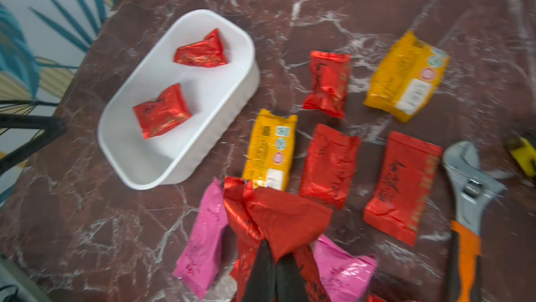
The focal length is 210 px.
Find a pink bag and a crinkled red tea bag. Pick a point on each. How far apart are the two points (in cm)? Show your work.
Pink bag: pixel (196, 270), depth ≈ 24.9 cm
Crinkled red tea bag: pixel (330, 65), depth ≈ 27.7 cm
Offset across the image ≈ 29.1 cm
Depth offset = 27.7 - 24.9 = 2.8 cm
Total distance = sqrt(offset across the image^2 + depth offset^2) = sqrt(29.1^2 + 2.8^2) = 29.2 cm
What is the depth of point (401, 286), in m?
0.220
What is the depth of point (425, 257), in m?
0.221
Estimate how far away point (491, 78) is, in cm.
25.1
